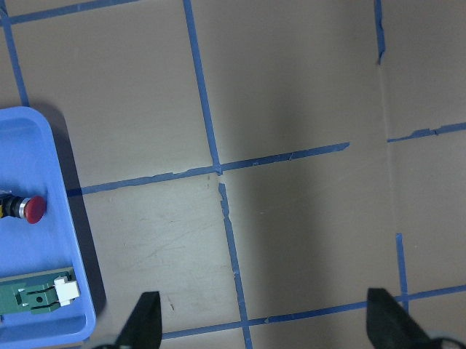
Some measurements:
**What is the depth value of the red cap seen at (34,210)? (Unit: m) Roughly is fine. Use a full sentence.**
From where the picture was taken, the red cap seen at (34,210) is about 0.44 m away.

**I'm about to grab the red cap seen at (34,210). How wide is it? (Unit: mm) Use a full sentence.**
In reality, the red cap seen at (34,210) is 32 mm wide.

